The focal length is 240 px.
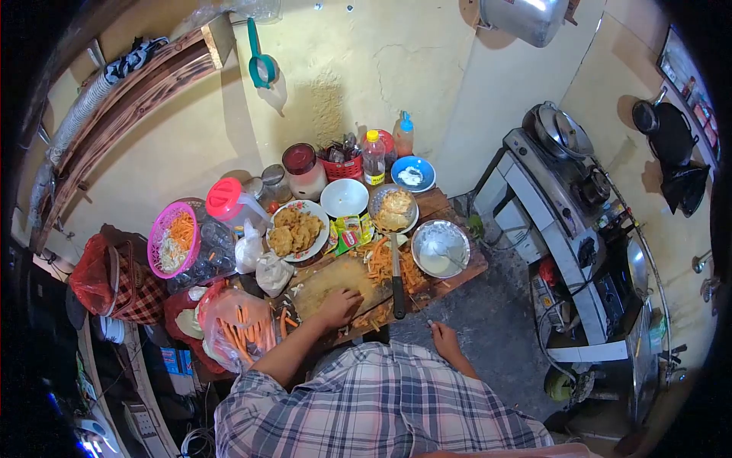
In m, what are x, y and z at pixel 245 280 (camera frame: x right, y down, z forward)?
(-0.405, 0.184, 0.666)

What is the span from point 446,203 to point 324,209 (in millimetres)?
424

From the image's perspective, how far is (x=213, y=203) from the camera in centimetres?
56.7

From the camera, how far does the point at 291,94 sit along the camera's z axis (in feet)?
1.809

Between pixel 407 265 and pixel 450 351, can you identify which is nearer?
pixel 450 351

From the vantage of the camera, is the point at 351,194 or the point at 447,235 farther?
the point at 351,194

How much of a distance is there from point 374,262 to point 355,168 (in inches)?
13.40

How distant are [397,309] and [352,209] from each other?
419mm

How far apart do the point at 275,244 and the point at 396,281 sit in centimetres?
38.6

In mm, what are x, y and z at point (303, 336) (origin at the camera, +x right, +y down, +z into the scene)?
(-153, 259, 478)

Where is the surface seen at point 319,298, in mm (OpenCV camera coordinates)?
(-152, 223, 667)

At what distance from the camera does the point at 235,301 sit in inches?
24.97

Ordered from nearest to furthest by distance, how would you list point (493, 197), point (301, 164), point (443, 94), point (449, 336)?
point (449, 336), point (301, 164), point (443, 94), point (493, 197)

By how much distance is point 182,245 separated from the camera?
60.2 centimetres

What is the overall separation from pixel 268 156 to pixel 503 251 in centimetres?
168.3

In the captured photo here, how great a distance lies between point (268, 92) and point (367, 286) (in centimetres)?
62.1

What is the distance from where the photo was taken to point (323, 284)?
682mm

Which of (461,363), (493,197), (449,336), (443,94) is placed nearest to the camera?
(461,363)

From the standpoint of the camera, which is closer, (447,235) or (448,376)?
(448,376)

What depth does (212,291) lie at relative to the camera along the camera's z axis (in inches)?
22.94

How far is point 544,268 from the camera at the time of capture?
1.386m

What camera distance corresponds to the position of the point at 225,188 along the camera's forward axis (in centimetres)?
58.2

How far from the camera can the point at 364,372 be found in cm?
27.1
